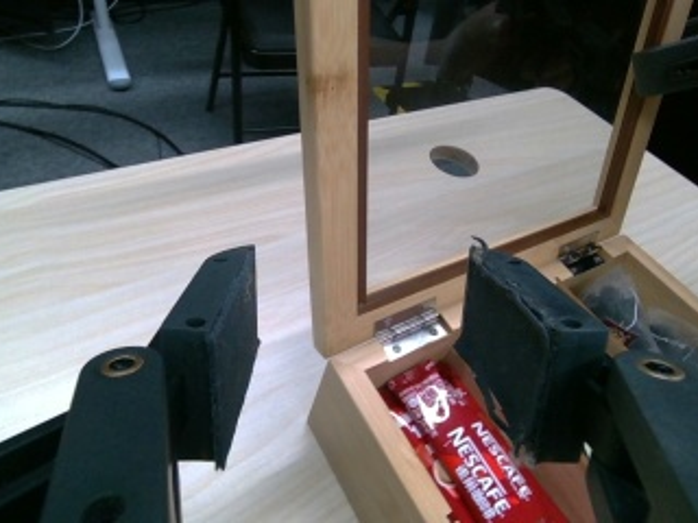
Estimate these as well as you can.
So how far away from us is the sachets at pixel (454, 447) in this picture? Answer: About 8.6 in from the camera.
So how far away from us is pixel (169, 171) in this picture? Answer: About 15.1 in from the camera.
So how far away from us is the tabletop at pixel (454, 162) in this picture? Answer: About 8.8 in from the camera.
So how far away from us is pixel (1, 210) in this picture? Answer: About 12.7 in from the camera.
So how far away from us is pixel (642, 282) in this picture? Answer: About 12.2 in from the camera.
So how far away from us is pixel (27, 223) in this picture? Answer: About 12.6 in from the camera.
